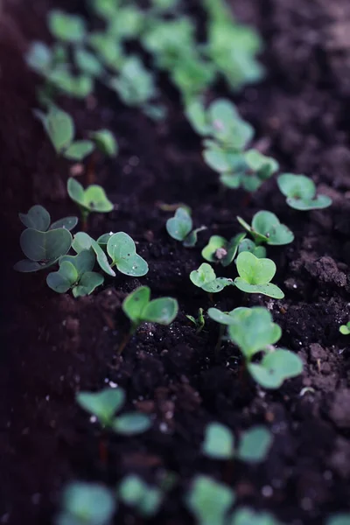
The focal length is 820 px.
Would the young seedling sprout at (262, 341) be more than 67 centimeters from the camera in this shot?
No

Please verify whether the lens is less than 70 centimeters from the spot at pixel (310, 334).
Yes

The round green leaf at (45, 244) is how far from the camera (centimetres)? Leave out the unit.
32.7

